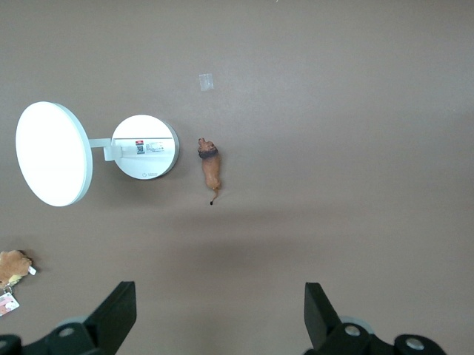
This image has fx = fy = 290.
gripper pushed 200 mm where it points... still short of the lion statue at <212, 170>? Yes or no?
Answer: Yes.
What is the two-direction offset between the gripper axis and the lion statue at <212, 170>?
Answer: Left 3.8 cm, then up 5.0 cm.
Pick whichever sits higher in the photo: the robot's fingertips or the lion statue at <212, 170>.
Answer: The lion statue at <212, 170>.
